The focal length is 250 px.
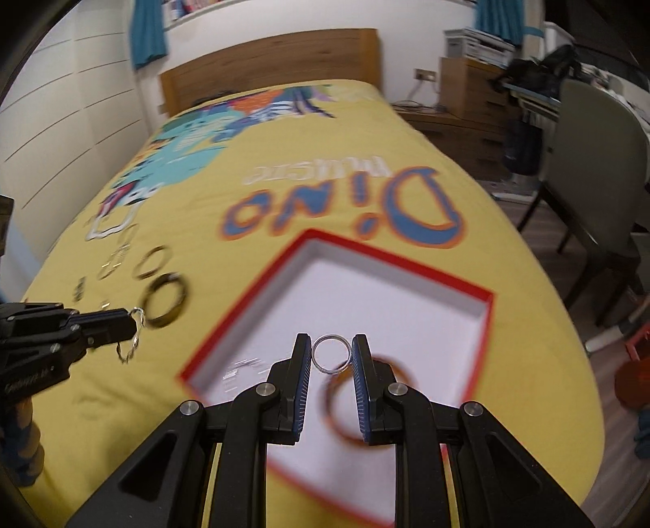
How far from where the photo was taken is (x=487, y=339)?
0.166m

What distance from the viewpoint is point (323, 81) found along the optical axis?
3.634ft

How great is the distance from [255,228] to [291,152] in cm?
30.2

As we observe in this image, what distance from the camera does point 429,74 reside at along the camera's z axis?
1241 millimetres

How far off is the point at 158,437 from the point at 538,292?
0.369 meters

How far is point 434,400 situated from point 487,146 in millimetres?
1717

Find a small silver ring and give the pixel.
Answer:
(331, 353)

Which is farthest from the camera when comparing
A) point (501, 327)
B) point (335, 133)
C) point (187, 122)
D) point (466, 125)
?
point (466, 125)

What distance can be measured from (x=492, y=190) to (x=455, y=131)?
0.454 meters

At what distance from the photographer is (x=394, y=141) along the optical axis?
1.882 ft

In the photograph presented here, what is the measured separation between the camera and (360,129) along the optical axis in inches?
26.16

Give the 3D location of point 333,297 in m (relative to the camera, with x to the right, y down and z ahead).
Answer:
(0.003, 0.021, 0.254)

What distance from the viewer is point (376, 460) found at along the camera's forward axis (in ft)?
0.489

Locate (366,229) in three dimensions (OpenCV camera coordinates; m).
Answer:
(0.045, -0.059, 0.308)

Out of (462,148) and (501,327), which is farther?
(462,148)

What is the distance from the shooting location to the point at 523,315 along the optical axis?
212 mm

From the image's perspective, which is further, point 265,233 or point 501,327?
point 265,233

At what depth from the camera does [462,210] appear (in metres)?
0.343
